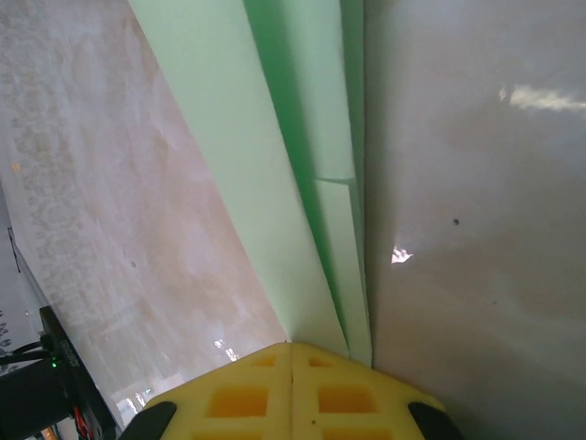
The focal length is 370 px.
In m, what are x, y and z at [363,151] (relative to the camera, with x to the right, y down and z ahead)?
(0.012, -0.012, 0.064)

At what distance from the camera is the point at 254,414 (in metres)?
0.071

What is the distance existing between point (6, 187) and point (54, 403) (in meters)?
0.275

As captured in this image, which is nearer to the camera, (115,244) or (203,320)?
(203,320)

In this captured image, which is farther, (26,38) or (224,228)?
(26,38)

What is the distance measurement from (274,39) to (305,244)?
1.52 inches

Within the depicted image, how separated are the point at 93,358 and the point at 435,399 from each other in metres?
0.298

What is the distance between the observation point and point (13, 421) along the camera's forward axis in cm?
31.2

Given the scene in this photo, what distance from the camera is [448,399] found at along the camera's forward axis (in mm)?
64

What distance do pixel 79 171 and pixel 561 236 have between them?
0.710ft

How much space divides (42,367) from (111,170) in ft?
0.899

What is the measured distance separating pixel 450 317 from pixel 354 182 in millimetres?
28

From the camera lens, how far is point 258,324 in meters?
0.103

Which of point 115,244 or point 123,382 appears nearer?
point 115,244

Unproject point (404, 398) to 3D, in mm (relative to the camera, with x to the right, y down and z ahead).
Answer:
(19, 31, 64)

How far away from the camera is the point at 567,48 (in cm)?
4.3

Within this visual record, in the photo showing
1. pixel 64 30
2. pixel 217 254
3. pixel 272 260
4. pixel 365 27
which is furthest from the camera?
pixel 64 30

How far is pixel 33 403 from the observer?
0.320 meters

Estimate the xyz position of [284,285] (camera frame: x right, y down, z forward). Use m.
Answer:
(-0.002, 0.015, 0.086)

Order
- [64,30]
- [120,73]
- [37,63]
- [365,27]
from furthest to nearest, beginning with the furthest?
[37,63]
[64,30]
[120,73]
[365,27]

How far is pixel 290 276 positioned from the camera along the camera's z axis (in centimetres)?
8.3

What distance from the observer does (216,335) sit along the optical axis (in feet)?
0.407

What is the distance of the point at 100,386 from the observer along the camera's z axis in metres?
0.295
